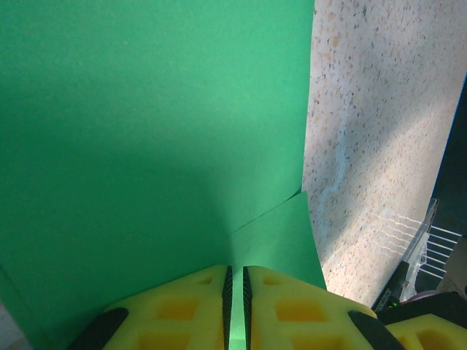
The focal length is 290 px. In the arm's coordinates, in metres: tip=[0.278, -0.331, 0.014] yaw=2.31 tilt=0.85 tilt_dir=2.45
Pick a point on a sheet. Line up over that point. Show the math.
Sheet: at (146, 131)
Where the gripper would land: (227, 272)
Error right in the picture ≈ -0.024 m
Error up in the picture ≈ 0.053 m
Picture right, in the arm's axes = (cos(yaw), sin(yaw)) = (cos(2.31), sin(2.31)) = (-0.674, 0.739)
Picture up, in the arm's axes = (-sin(yaw), cos(yaw)) = (-0.739, -0.674)
Move = error right × picture right + error up × picture up = -0.024 × (-0.674, 0.739) + 0.053 × (-0.739, -0.674) = (-0.023, -0.053) m
New position = tip + move = (0.278, -0.331) + (-0.023, -0.053) = (0.255, -0.384) m
Distance to move = √((-0.023)² + (-0.053)²) = 0.058 m
Lined up before the move (within 0.02 m)? 0.058 ≥ 0.02, so no
